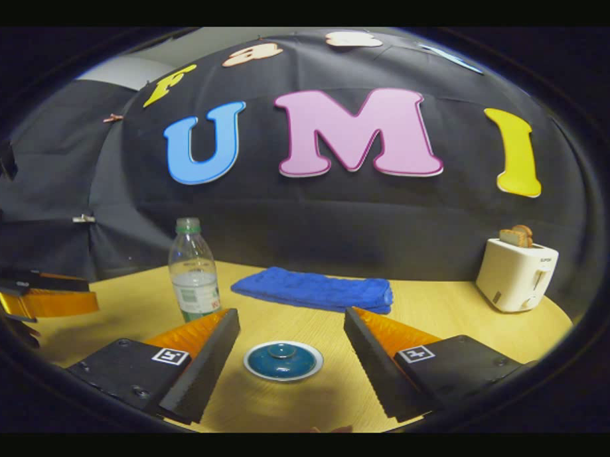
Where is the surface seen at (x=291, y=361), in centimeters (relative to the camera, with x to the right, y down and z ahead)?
(-1.1, 16.7, 17.6)

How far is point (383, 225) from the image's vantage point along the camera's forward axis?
43.5 centimetres

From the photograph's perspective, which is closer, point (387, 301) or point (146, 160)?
point (387, 301)

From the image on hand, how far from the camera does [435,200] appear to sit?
0.380 m

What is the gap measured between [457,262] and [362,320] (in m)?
0.455

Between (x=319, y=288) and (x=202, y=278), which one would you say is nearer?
(x=202, y=278)

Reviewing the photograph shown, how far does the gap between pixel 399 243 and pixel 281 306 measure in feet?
1.018

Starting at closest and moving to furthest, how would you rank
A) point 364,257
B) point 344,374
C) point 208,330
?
1. point 208,330
2. point 344,374
3. point 364,257

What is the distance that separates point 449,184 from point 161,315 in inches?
27.05

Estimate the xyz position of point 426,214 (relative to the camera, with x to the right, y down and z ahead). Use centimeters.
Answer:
(28.1, -4.3, 39.6)

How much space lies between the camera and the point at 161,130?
49.6cm

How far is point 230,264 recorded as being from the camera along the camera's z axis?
0.604m

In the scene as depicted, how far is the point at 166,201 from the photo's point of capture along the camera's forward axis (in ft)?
1.970

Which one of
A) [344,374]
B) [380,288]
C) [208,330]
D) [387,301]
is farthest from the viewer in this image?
[380,288]

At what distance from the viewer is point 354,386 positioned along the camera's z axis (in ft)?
0.473

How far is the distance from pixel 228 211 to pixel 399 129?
519 mm

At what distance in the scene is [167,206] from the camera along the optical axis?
1.997 feet

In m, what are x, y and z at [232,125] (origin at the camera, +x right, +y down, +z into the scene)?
(-0.190, -0.331, 0.456)

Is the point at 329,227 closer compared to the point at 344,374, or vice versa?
the point at 344,374

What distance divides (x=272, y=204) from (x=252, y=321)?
1.036 feet

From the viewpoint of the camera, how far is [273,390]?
5.52 inches

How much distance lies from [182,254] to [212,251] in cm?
44.3

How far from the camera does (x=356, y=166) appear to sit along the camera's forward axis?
0.413m
